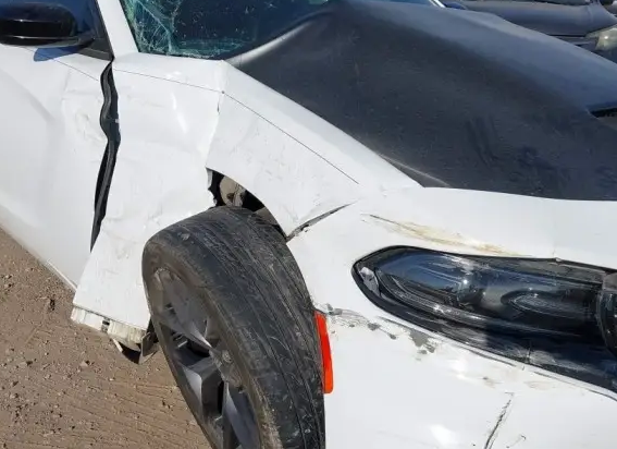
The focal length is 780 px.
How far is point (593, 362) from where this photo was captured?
5.24ft

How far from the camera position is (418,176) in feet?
5.64

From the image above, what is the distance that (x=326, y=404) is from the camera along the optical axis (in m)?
1.75

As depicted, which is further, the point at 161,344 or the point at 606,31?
the point at 606,31

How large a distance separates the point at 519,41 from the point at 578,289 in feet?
3.66

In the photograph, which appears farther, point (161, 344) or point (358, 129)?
point (161, 344)

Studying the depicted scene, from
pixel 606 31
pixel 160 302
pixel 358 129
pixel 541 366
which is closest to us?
pixel 541 366

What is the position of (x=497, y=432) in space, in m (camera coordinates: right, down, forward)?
(0.38, 0.42, 1.57)

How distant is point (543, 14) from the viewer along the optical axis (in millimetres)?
7178

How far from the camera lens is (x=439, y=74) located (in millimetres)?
2100

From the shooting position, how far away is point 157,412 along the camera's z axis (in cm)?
258

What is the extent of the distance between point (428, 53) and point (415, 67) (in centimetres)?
9

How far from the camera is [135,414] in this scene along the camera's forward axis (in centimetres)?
256

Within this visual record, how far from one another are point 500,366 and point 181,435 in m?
1.26

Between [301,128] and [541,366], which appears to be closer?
[541,366]

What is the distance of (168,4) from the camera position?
263 cm

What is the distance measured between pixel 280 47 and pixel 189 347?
3.03ft

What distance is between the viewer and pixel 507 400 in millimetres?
1553

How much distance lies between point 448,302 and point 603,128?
0.66m

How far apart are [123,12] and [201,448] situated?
4.68 ft

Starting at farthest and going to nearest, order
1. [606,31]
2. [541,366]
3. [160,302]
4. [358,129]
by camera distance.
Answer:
[606,31] → [160,302] → [358,129] → [541,366]

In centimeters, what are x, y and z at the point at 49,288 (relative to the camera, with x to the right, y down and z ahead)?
(-115, 28, 343)

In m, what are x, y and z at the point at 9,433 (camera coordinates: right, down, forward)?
(-0.94, 0.65, 2.44)
